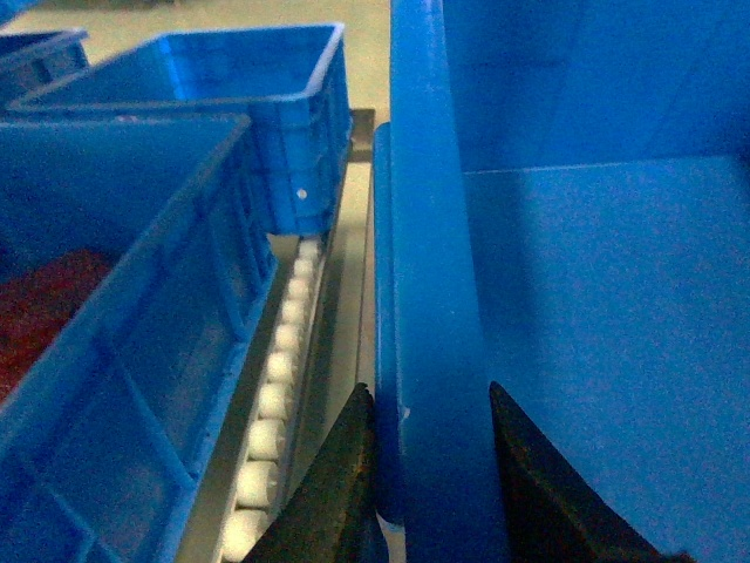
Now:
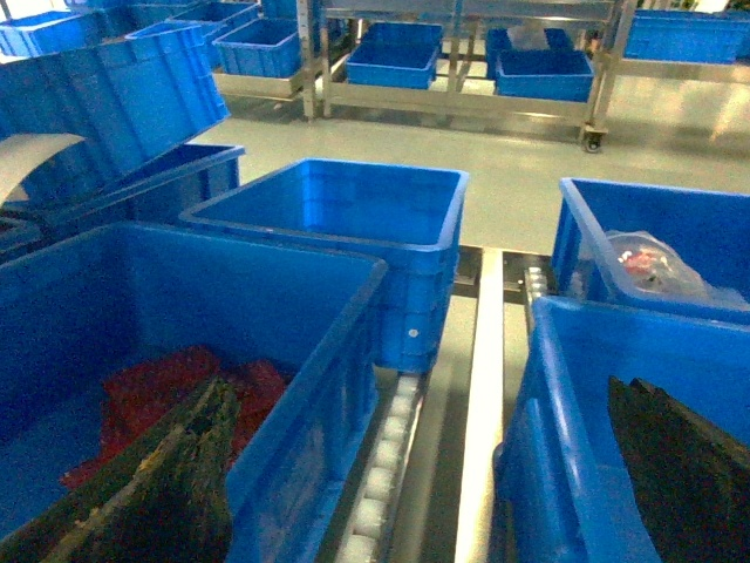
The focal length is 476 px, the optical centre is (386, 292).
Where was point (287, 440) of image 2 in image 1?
[149, 290]
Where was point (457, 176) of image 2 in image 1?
[332, 29]
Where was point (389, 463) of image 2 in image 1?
[296, 319]
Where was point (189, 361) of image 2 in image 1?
[68, 265]
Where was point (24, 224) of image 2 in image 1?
out of view
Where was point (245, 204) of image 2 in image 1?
[95, 90]
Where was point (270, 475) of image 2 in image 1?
[133, 322]
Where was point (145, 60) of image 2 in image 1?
out of view
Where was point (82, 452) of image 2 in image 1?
out of view
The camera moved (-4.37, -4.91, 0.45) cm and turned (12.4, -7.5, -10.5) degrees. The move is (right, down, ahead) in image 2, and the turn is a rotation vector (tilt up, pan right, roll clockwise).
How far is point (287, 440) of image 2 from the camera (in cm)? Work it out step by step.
Match in image 1: (149, 290)
Lens distortion: small
With the camera's turn undone = (149, 290) rotated by (-12.4, 7.5, 10.5) degrees = (215, 355)
Disparity in y = 355 − 440 = -85 px
Pixels from centre = 355 − 292 = 63 px
Depth = (focal length × move down − pixels from centre × move ahead) ÷ disparity = (476 × (-4.91) − 63 × 0.45) ÷ (-85) = (-2337.16 − 28.35) ÷ (-85) = -2365.51 ÷ (-85) = 27.8 cm
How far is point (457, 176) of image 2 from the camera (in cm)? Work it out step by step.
Match in image 1: (332, 29)
Lens distortion: small
With the camera's turn undone = (332, 29) rotated by (-12.4, 7.5, 10.5) degrees = (432, 151)
Disparity in x = 432 − 457 = -25 px
Pixels from centre = 432 − 386 = 46 px
Depth = (focal length × move right − pixels from centre × move ahead) ÷ disparity = (476 × (-4.37) − 46 × 0.45) ÷ (-25) = (-2080.12 − 20.7) ÷ (-25) = -2100.82 ÷ (-25) = 84.0 cm
